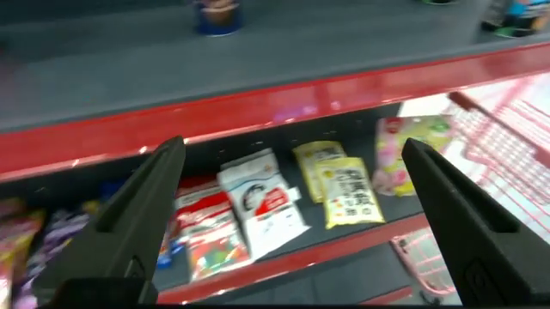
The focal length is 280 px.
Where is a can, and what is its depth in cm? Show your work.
Position in the image: (218, 12)
Edge pixels: (198, 18), (241, 18)
Span in the image = 241 - 198 = 43 px
Actual span ~ 5.7 cm
Depth = focal length * actual span / span in the image = 280 * 5.7 / 43 = 37.1 cm
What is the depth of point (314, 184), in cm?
69.6
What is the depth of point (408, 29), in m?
0.383
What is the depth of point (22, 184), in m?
0.633
